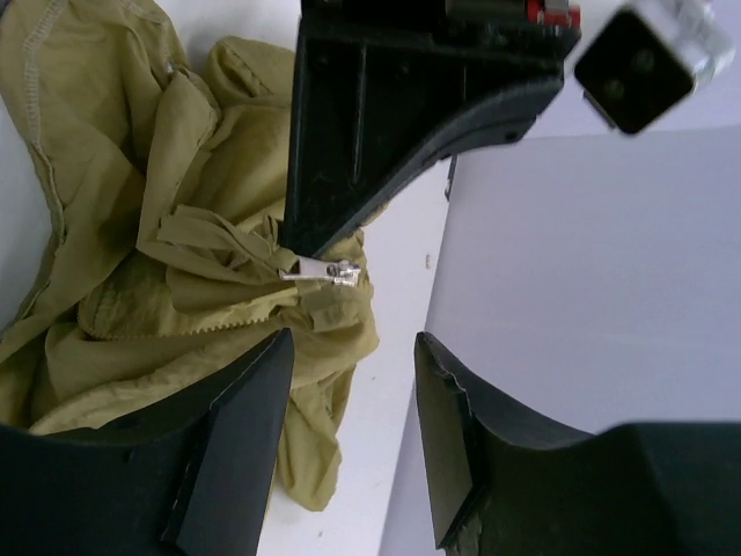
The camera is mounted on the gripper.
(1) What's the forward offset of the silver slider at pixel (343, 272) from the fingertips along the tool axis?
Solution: 0.027m
